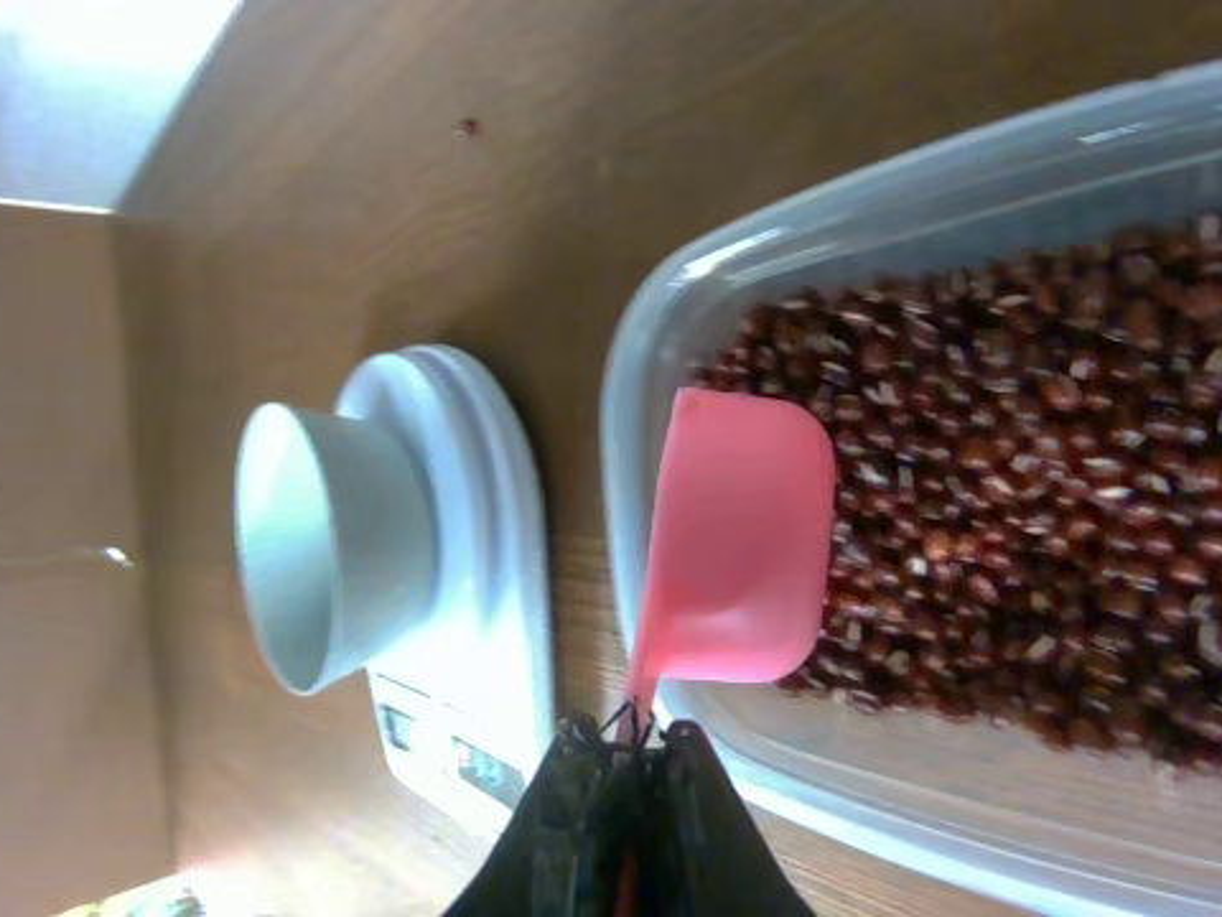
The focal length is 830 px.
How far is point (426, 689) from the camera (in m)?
0.39
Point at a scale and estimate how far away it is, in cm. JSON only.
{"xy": [459, 676], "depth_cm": 36.3}
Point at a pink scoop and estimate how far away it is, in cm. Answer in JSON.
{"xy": [747, 467], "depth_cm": 11.7}
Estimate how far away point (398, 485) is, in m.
0.33
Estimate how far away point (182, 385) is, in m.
0.80
